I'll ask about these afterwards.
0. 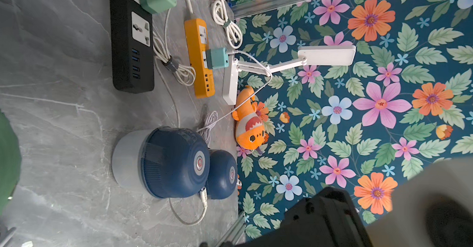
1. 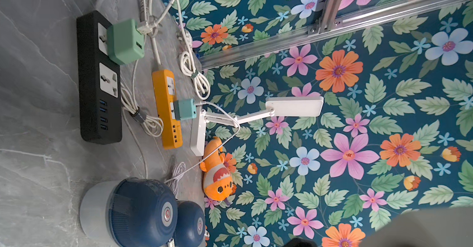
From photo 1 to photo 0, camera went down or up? down
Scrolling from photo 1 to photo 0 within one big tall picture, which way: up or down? down
